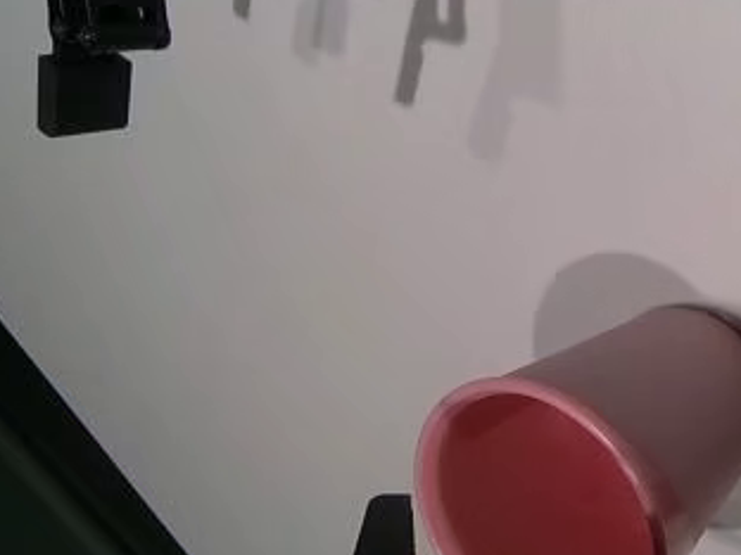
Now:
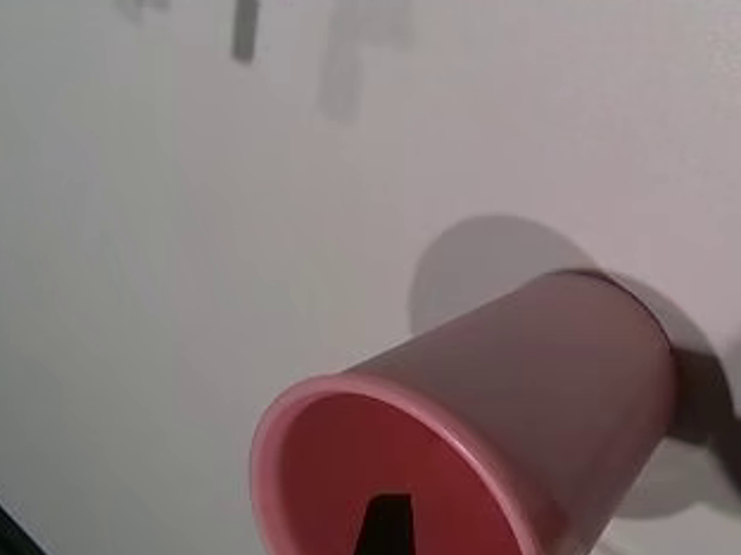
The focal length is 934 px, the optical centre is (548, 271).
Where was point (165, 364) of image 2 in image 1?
[301, 362]
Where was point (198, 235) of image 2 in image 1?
[346, 252]
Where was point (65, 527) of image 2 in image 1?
[189, 505]
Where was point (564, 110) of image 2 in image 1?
[689, 166]
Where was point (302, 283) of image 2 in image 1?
[438, 299]
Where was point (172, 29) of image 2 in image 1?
[343, 73]
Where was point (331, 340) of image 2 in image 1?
[459, 351]
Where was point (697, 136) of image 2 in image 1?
out of view
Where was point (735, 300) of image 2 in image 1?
out of view
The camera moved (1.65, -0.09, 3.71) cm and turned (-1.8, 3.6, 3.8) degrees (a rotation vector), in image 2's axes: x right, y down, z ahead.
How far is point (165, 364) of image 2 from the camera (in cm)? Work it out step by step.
In image 1: (301, 362)
Lens distortion: small
With the camera's turn undone = (301, 362) rotated by (1.8, -3.6, -3.8) degrees = (244, 352)
Shift in x = 244 − 165 = 79 px
Pixels from centre = 244 − 548 = -304 px
Depth = (focal length × move right − pixels from centre × move ahead) / shift = (934 × 1.65 − (-304) × 3.71) / 79 = (1541.1 − (-1127.84)) / 79 = 2668.94 / 79 = 33.8 cm
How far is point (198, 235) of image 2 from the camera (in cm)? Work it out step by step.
In image 1: (346, 252)
Lens distortion: small
With the camera's turn undone = (346, 252) rotated by (1.8, -3.6, -3.8) degrees = (282, 238)
Shift in x = 282 − 198 = 84 px
Pixels from centre = 282 − 548 = -266 px
Depth = (focal length × move right − pixels from centre × move ahead) / shift = (934 × 1.65 − (-266) × 3.71) / 84 = (1541.1 − (-986.86)) / 84 = 2527.96 / 84 = 30.1 cm
